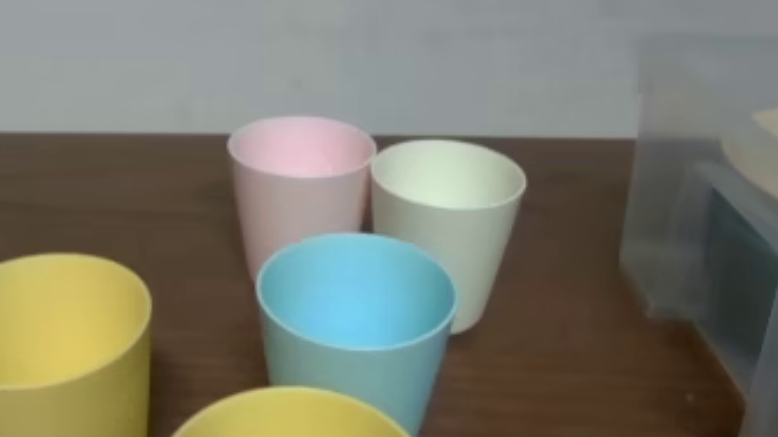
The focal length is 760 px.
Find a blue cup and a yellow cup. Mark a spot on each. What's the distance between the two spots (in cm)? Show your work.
Blue cup: pixel (356, 297), depth ≈ 32.2 cm
Yellow cup: pixel (36, 335), depth ≈ 29.3 cm
Difference across the image ≈ 12.5 cm
Depth difference = 32.2 - 29.3 = 2.9 cm
Straight-line distance = √(difference across the image² + depth difference²) = √(12.5² + 2.9²) = 12.8 cm
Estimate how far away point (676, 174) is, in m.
0.356
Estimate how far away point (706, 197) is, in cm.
33.5
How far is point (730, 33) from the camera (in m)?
0.577
